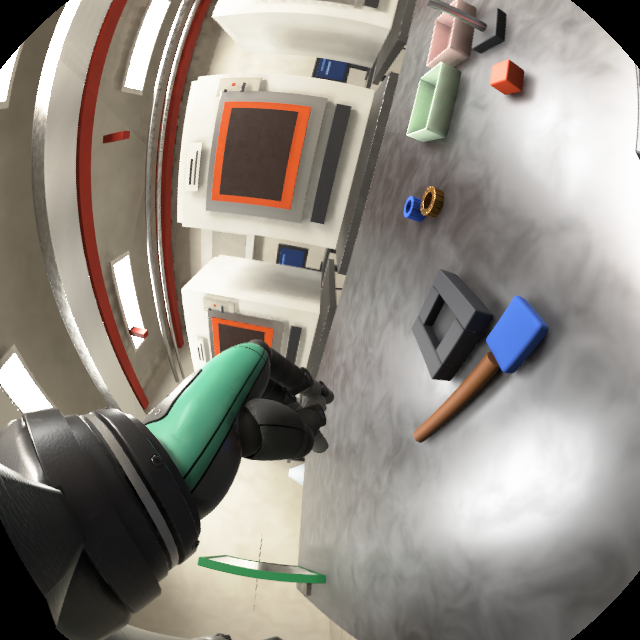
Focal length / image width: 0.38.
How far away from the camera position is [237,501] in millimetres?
2922

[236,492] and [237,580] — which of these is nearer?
[237,580]

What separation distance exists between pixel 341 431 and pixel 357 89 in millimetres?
1513

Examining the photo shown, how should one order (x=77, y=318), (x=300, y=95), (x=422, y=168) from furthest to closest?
1. (x=77, y=318)
2. (x=300, y=95)
3. (x=422, y=168)

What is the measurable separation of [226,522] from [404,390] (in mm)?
4008

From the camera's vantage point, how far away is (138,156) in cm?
243.1

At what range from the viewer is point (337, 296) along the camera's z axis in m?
5.09

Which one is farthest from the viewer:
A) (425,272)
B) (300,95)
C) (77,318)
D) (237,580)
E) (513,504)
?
(237,580)

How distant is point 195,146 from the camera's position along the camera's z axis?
1.02 metres

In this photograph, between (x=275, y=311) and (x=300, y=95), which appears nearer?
(x=300, y=95)

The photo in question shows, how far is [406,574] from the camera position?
5.87 inches

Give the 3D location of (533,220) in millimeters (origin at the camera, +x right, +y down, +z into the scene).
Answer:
(161, -75, 124)

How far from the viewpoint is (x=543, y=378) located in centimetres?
10.6

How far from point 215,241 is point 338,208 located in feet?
12.28

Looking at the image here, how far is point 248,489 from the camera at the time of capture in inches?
123.52

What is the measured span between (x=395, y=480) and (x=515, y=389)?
0.675ft

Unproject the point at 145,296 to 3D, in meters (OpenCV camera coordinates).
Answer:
(-3.304, -0.445, 3.814)

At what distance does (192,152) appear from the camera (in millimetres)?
1042

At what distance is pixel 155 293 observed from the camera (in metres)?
3.12

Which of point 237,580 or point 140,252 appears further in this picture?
point 140,252

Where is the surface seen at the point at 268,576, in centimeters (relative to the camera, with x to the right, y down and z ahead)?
(-11.7, 58.1, 32.6)

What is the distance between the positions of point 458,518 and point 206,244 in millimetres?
5031

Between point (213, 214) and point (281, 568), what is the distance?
1.71m
